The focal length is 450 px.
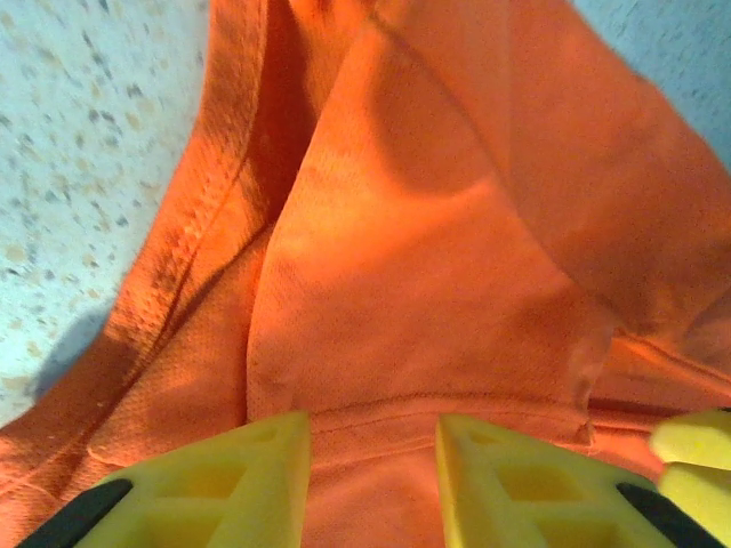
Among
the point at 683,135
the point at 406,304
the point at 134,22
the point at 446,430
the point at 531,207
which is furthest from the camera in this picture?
the point at 683,135

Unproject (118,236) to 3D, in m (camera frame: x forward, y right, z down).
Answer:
(0.119, -0.067, -0.010)

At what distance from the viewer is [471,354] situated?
17.4 centimetres

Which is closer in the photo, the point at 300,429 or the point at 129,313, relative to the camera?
the point at 300,429

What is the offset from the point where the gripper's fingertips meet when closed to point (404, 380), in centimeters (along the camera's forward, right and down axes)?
(6.8, 1.3, 0.5)

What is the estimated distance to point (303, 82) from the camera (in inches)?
5.05

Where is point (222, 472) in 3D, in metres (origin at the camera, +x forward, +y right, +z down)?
(0.071, -0.023, 0.032)

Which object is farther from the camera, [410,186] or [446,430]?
[410,186]

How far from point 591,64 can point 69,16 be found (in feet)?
0.596

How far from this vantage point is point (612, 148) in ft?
0.653

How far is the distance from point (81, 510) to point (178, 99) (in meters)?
0.098

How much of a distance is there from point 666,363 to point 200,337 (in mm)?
257

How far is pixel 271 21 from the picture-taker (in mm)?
115

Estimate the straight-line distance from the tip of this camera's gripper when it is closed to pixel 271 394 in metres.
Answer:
0.051

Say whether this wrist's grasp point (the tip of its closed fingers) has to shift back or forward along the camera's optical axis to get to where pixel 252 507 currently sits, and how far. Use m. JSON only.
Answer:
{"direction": "back", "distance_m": 0.035}

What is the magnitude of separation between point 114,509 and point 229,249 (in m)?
0.078

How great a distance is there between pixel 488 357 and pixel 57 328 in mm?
145

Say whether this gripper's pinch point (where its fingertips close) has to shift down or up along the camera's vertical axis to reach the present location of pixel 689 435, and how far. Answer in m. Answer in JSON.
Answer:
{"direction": "down", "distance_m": 0.040}

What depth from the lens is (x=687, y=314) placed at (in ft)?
0.804

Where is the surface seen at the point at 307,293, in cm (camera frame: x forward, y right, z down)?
(13.2, -1.7, 0.6)

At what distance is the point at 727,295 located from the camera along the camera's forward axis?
10.16 inches

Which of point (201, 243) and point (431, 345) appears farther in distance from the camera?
point (431, 345)

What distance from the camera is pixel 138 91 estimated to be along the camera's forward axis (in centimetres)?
11.2

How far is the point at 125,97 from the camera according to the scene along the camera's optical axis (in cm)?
11.1

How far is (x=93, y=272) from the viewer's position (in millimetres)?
118

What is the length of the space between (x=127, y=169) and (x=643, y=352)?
25.9cm

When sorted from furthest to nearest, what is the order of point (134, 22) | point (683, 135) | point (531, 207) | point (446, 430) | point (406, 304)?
point (683, 135), point (531, 207), point (406, 304), point (134, 22), point (446, 430)
